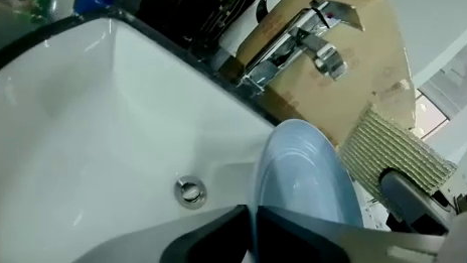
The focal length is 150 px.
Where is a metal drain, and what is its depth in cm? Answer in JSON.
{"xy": [189, 190], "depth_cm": 24.1}
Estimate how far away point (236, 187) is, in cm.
29.1
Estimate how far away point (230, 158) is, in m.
0.287
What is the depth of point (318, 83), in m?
0.316
